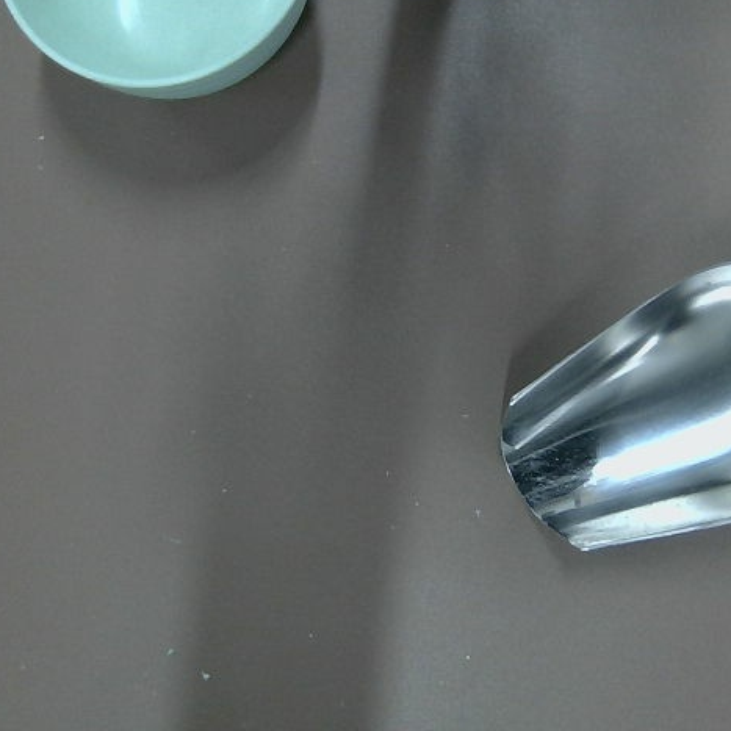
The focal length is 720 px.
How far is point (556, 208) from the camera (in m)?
0.324
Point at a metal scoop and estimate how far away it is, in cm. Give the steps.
Pixel: (706, 403)
Endpoints: (673, 286), (723, 525)
Size in the image = √((723 - 673)² + (525 - 286)²) = 244 px
True size ≈ 9.9 cm
Depth = focal length × true size / size in the image = 720 × 9.9 / 244 = 29.2 cm
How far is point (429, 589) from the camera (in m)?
0.319
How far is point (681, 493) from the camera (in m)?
0.296
